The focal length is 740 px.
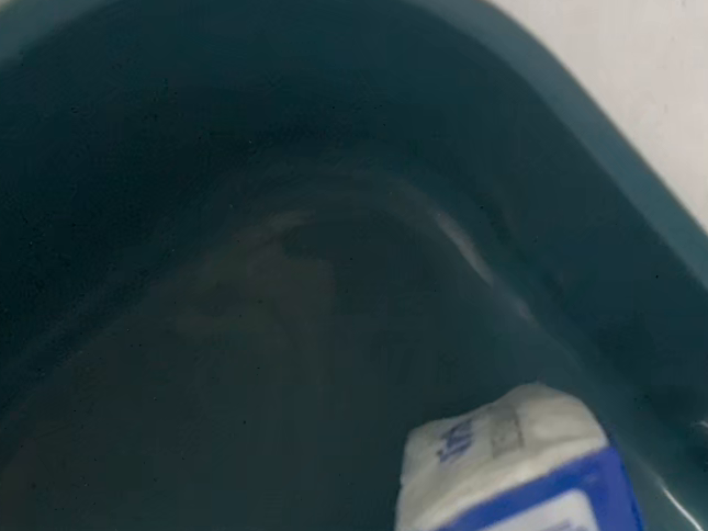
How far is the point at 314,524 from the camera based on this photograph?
0.483 feet

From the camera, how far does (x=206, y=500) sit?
5.85 inches

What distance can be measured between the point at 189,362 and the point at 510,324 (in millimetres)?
61

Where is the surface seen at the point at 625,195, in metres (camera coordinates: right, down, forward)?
(0.034, -0.008, 0.088)

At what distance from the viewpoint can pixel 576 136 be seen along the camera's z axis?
8.9 cm

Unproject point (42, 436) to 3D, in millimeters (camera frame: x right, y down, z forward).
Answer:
(-51, 28, 151)

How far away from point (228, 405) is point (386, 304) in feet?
0.11

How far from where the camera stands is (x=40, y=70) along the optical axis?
0.325 feet

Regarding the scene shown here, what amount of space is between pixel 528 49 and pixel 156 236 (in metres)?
0.08

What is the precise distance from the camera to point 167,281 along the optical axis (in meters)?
0.15

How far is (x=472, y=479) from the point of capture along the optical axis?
75 millimetres

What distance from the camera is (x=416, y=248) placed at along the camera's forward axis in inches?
5.89

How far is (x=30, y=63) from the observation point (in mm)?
97

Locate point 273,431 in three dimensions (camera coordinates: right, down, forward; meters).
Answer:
(-0.013, 0.030, 0.149)

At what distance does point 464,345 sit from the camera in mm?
148

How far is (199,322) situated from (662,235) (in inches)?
3.63

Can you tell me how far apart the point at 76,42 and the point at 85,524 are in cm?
8.6
